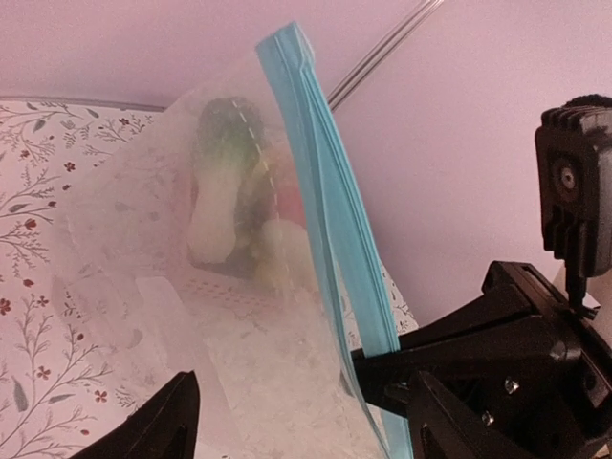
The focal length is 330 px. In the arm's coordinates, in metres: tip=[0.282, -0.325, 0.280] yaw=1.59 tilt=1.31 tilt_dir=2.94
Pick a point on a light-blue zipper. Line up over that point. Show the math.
Light-blue zipper: pixel (338, 225)
Where the gripper would land: (128, 432)
Gap right in the picture: about -0.014 m, ignoring height (the point only appears right of the landing spot because of the viewpoint)
Gap up in the picture: about 0.039 m
Picture right, in the arm's axes = (cos(yaw), sin(yaw)) = (cos(1.59), sin(1.59)) = (-0.019, 1.000)
Picture up, in the arm's axes = (-sin(yaw), cos(yaw)) = (-1.000, -0.019)
Move = gap right * picture right + gap up * picture up = -0.014 * (-0.019, 1.000) + 0.039 * (-1.000, -0.019) = (-0.039, -0.015) m
Goal = tip + move = (0.282, -0.325) + (-0.039, -0.015) = (0.243, -0.340) m
Length of the move = sqrt((-0.039)^2 + (-0.015)^2) = 0.042 m
Already lined up (within 0.02 m)? 0.042 >= 0.02, so no
